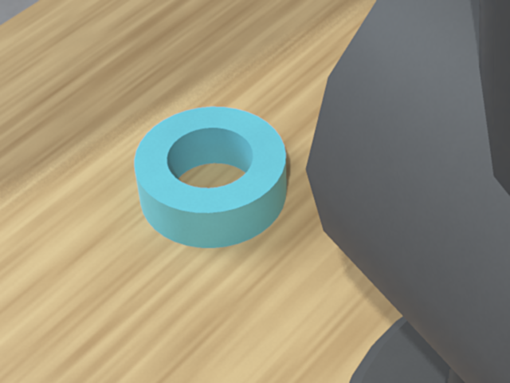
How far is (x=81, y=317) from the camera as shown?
1.167 feet

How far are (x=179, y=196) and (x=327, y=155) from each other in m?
0.160

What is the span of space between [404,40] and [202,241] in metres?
0.190

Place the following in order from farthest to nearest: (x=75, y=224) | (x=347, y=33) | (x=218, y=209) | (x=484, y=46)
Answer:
1. (x=347, y=33)
2. (x=75, y=224)
3. (x=218, y=209)
4. (x=484, y=46)

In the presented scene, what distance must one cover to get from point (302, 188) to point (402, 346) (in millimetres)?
108

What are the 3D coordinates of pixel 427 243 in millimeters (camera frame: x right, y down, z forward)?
(32, 10, 193)

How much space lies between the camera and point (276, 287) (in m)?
0.362

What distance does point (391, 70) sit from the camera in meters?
0.196

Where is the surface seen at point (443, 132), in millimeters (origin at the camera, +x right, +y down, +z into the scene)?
(34, -11, 186)

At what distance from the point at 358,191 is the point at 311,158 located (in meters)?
0.016

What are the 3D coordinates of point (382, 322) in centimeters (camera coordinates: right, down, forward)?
(4.3, 4.4, 35.0)

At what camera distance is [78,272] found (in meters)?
0.370

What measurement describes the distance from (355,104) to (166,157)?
0.617 ft

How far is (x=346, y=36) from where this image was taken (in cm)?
45.9

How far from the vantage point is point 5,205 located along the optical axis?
15.52 inches

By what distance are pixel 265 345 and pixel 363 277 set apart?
4.5cm

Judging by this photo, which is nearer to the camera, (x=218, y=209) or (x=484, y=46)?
(x=484, y=46)

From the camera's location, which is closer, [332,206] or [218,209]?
[332,206]

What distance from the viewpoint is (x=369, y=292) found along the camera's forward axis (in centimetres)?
35.9

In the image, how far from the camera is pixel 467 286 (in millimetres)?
186

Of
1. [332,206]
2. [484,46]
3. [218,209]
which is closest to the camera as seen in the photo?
[484,46]

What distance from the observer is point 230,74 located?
0.443m
